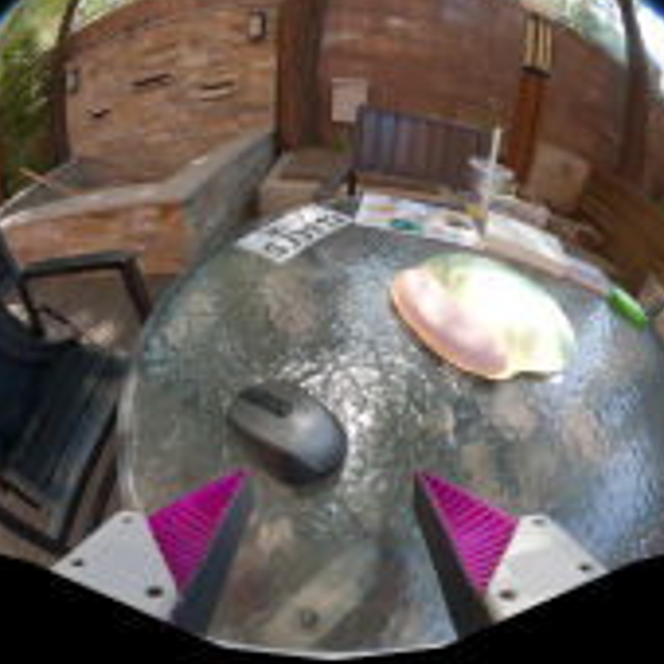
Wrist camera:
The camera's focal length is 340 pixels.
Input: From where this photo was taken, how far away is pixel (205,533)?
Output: 0.1 metres.
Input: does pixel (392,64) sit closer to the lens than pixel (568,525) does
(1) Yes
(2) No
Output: 2
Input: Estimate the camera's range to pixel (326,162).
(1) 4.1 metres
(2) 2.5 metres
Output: 2
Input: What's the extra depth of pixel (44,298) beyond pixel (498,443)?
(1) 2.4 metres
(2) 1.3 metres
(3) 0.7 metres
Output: 2
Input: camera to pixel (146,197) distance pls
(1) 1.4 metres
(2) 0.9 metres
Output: 1
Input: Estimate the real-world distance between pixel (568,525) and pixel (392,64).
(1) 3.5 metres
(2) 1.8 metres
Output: 1
